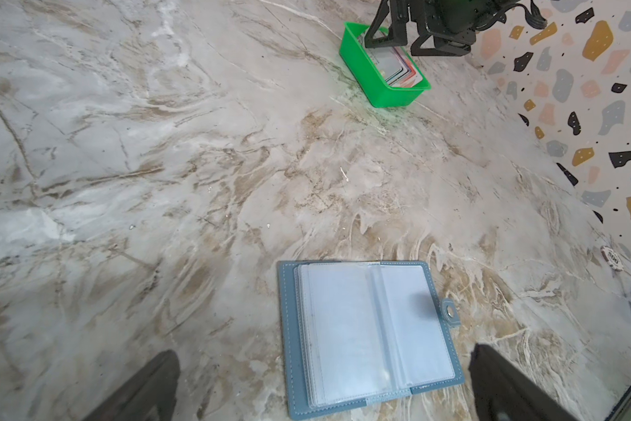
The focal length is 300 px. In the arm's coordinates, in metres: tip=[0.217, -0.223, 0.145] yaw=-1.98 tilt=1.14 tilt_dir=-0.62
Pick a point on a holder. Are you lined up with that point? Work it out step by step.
Holder: pixel (367, 337)
Spot straight below the gripper: (239, 397)
Error right in the image ≈ 0.092 m
Error up in the image ≈ 0.039 m
Image right, in the arm's axes = (cos(yaw), sin(yaw)) = (cos(-1.98), sin(-1.98)) = (-0.398, -0.917)
Image up, in the arm's axes = (-sin(yaw), cos(yaw)) = (0.917, -0.398)
Move = error right × image right + error up × image up = 0.092 × (-0.398, -0.917) + 0.039 × (0.917, -0.398) = (-0.001, -0.100) m
New position = tip + move = (0.217, -0.223) + (-0.001, -0.100) = (0.216, -0.323) m
Length of the move = √((-0.001)² + (-0.100)²) = 0.100 m
Lined up (within 0.02 m)? 0.100 ≥ 0.02, so no
